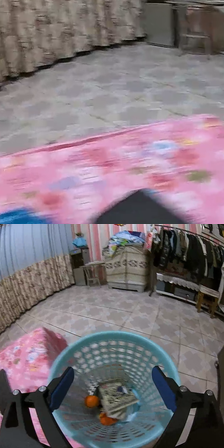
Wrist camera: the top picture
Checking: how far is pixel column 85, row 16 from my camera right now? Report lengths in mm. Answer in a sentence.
From the viewpoint of this photo, pixel column 85, row 16 is 2555 mm away.

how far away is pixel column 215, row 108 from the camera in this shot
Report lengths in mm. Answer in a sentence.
The distance from the camera to pixel column 215, row 108 is 1422 mm.

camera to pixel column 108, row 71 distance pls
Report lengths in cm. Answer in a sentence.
Pixel column 108, row 71 lies at roughly 216 cm from the camera.

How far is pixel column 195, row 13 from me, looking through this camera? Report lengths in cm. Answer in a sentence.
The distance between the lens and pixel column 195, row 13 is 250 cm.

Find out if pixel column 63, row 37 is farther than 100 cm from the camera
yes

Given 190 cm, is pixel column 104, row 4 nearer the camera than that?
no

